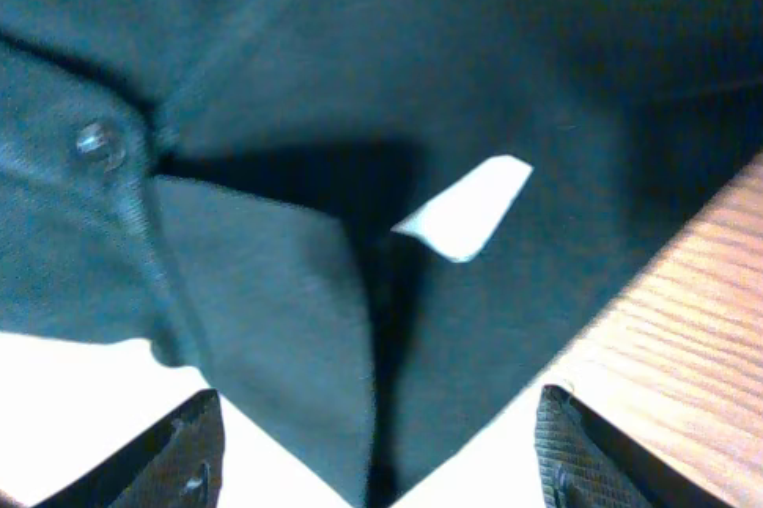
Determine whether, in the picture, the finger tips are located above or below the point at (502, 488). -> above
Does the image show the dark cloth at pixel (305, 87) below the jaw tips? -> no
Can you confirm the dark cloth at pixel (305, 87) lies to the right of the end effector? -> no
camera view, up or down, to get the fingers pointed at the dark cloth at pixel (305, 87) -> up
